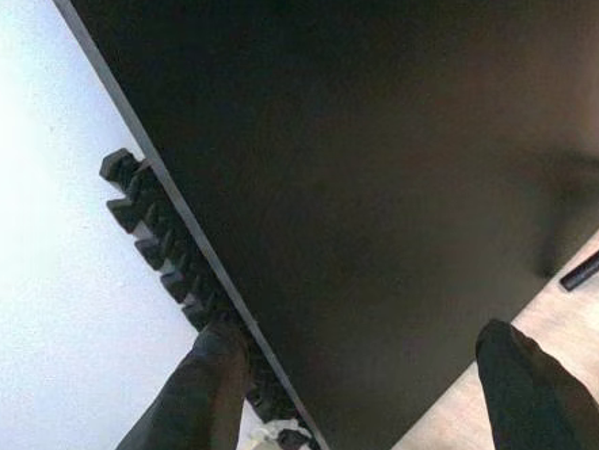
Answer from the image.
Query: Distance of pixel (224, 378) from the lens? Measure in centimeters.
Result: 8.7 cm from the camera.
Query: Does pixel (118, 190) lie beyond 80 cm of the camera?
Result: nope
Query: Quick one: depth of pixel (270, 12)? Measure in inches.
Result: Looks like 15.0 in.
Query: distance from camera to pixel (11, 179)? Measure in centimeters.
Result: It's roughly 45.9 cm from the lens.
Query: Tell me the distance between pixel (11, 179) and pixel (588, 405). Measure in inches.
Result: 18.7 in
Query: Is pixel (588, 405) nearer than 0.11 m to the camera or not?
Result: yep
